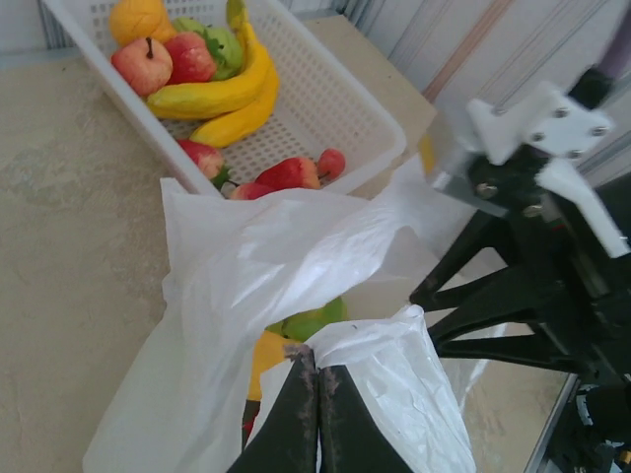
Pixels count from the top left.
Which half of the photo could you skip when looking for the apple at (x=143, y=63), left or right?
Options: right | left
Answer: right
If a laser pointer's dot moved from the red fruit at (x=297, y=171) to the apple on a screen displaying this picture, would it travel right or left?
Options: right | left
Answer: left
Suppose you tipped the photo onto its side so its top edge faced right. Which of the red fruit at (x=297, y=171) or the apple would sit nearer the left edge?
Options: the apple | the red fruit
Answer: the red fruit
